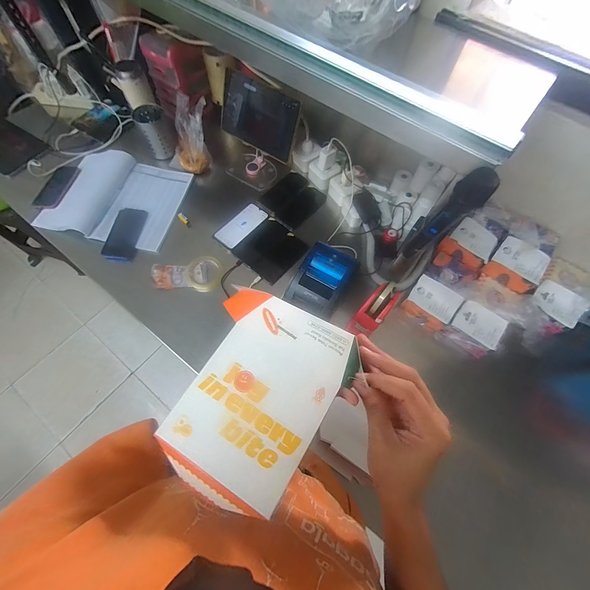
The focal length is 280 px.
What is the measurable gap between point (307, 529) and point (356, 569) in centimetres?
5.0

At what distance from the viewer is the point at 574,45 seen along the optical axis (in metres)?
0.503

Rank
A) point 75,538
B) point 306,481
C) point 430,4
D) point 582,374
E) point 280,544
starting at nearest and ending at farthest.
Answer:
point 75,538
point 280,544
point 306,481
point 430,4
point 582,374

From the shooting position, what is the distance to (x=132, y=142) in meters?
1.171

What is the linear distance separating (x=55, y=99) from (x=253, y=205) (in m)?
0.819

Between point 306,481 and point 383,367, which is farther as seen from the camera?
point 306,481

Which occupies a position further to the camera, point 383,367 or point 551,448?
point 551,448

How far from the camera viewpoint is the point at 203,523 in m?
0.221

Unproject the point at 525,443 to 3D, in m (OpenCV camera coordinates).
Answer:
(0.716, 0.462, 0.864)

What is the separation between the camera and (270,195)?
2.882ft

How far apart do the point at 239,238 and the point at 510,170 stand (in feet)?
2.301

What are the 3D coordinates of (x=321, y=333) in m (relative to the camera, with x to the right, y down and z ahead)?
(0.024, 0.036, 0.256)

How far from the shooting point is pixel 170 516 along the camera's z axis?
0.221 metres

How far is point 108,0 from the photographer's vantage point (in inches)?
30.00

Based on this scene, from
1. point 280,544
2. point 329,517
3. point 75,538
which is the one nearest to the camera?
point 75,538

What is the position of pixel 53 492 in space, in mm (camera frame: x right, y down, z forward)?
(-197, 161, 227)

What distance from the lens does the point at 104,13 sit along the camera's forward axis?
0.782m

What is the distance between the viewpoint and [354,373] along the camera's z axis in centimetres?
25.2

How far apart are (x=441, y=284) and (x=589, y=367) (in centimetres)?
52.3

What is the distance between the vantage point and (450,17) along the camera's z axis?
55.5 centimetres

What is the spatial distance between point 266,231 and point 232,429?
0.655m

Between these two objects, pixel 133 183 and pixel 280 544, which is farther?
pixel 133 183

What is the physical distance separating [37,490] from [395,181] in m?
0.928
